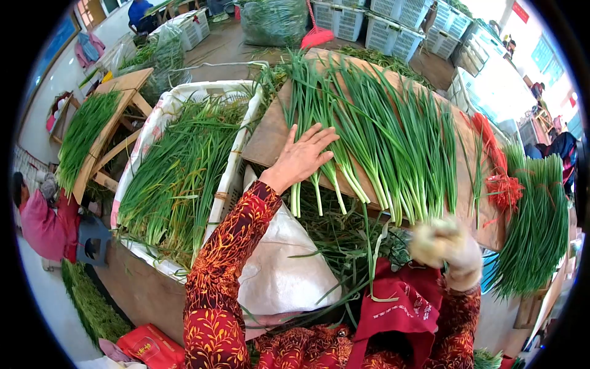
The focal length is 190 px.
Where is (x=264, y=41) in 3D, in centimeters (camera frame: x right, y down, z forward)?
(-28.7, -111.1, 114.9)

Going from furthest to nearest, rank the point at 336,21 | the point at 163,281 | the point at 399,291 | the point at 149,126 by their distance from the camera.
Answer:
the point at 336,21 → the point at 163,281 → the point at 149,126 → the point at 399,291

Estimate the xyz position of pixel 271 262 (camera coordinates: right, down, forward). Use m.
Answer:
(-0.058, 0.149, 0.334)

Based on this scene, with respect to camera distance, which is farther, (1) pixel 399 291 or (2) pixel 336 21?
(2) pixel 336 21

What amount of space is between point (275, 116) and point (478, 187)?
57.8 cm

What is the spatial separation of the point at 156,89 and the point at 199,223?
1.125 metres

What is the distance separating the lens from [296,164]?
320 mm

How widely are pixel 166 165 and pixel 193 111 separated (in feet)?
0.900

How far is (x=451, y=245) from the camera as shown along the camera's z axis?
0.138m

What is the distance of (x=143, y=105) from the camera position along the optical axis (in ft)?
2.090

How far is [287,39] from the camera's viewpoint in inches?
44.30

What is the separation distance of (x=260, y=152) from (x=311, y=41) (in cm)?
127.0

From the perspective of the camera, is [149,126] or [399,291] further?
[149,126]

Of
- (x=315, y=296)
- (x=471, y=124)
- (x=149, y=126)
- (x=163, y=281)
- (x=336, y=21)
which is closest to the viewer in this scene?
(x=315, y=296)

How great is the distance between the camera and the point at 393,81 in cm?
46.6

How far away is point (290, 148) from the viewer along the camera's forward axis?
34.7cm

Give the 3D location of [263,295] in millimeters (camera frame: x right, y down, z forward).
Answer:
(-69, 205, 297)

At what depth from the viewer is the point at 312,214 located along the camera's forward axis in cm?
56.1

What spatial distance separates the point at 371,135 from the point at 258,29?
1.324 meters

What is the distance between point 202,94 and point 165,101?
0.171 metres

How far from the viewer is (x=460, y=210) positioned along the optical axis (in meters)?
0.335

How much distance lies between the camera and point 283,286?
311 millimetres

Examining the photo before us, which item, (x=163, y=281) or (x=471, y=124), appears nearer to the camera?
(x=471, y=124)
